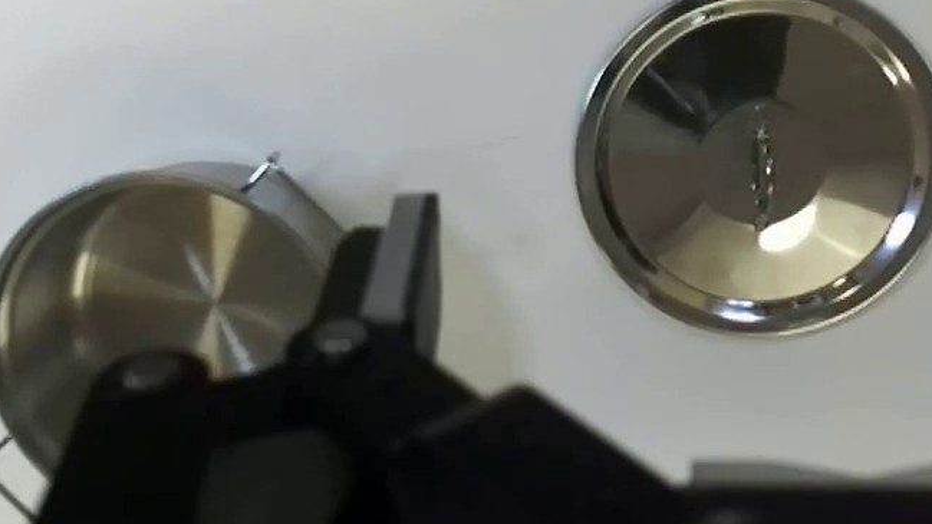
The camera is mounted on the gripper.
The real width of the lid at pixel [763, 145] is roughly 10.0 cm.
